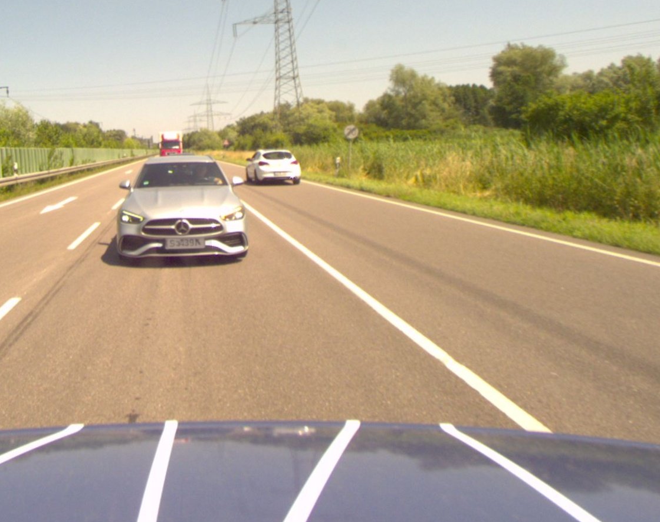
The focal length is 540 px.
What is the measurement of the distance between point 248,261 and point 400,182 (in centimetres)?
1408

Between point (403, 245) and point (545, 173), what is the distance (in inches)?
250

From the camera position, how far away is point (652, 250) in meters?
8.74

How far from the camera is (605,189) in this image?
1201 cm

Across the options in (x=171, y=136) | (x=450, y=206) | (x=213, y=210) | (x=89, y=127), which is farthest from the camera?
(x=89, y=127)

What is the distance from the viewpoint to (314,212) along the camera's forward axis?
13.6 meters

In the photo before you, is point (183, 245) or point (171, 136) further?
point (171, 136)

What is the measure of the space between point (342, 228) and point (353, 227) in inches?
11.0

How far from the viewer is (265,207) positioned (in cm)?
1476

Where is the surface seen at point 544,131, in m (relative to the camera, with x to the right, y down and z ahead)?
(9.00, -5.90, 26.74)

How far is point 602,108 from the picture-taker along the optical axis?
2368 centimetres

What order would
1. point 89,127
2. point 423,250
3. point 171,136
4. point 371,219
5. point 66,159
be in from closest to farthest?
1. point 423,250
2. point 371,219
3. point 66,159
4. point 171,136
5. point 89,127

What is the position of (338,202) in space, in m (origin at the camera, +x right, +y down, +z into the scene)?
(0.14, -1.67, 16.07)

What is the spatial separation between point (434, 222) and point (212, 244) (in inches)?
247

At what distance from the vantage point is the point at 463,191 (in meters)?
16.8

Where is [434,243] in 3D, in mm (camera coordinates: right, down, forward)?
(1574, -346, 9828)

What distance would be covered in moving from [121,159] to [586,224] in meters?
56.1

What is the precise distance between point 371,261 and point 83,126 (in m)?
63.4

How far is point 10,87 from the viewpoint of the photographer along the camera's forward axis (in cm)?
4125

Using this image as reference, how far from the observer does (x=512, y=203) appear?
47.9 feet

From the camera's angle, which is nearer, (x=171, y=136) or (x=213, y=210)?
(x=213, y=210)

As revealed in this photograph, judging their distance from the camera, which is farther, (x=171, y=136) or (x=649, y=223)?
(x=171, y=136)

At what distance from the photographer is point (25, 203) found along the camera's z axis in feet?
53.5
